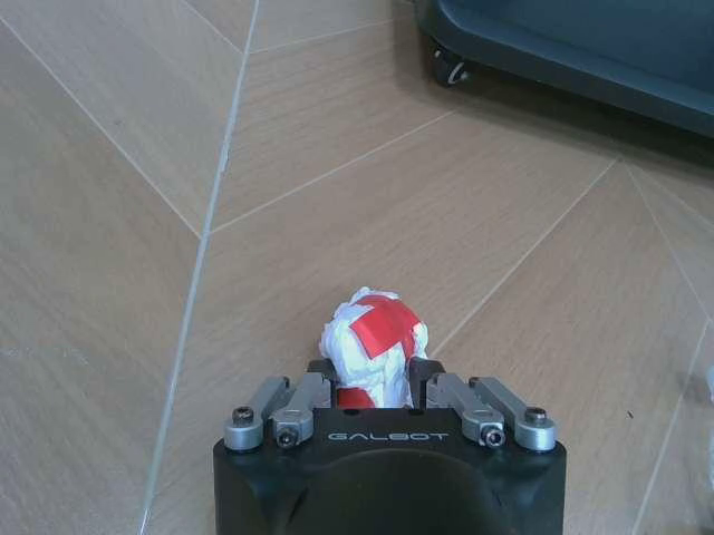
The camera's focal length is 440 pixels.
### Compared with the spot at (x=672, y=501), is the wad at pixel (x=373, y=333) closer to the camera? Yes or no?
yes

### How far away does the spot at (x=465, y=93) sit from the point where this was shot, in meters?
roughly 0.434 meters

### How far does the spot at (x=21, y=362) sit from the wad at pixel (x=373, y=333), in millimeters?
roughly 156 millimeters

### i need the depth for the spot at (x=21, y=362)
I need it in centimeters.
roughly 19.2 centimeters

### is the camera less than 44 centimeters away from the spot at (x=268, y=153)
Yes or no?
yes

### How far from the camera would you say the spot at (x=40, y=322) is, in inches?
roughly 8.0 inches

